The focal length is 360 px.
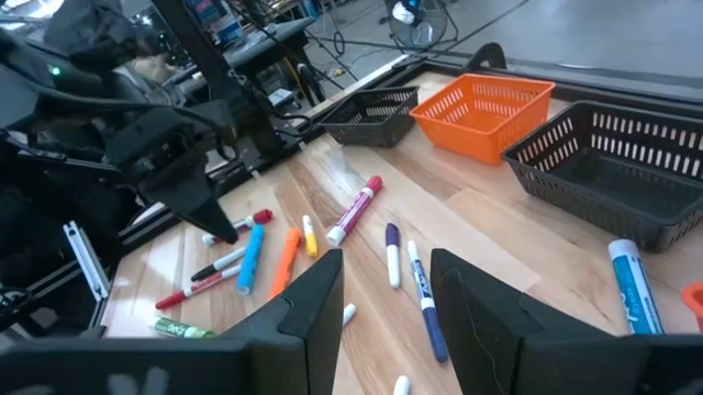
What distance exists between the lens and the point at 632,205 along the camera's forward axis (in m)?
0.311

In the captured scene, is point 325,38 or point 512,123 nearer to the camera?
point 512,123

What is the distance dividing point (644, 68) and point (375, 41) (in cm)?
288.1

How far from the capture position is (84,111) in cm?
29.5

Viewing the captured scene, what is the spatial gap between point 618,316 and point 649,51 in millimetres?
2442

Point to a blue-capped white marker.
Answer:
[424, 295]

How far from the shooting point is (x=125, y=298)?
558 mm

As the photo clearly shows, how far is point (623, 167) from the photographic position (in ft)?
1.136

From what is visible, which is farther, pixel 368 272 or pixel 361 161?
pixel 361 161

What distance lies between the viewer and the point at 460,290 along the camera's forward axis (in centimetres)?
8.2

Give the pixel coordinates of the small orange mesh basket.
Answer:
(482, 110)

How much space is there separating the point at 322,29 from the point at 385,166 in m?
5.481

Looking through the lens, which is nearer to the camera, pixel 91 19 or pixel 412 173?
pixel 91 19

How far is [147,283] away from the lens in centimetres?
56.4

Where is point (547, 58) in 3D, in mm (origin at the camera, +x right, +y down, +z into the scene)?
(1312, -951, 2385)

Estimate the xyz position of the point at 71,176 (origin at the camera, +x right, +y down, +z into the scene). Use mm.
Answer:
(-497, -42, 627)

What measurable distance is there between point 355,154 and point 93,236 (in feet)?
1.639

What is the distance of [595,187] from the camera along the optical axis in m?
0.345

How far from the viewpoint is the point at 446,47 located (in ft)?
10.830

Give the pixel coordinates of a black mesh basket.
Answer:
[621,165]
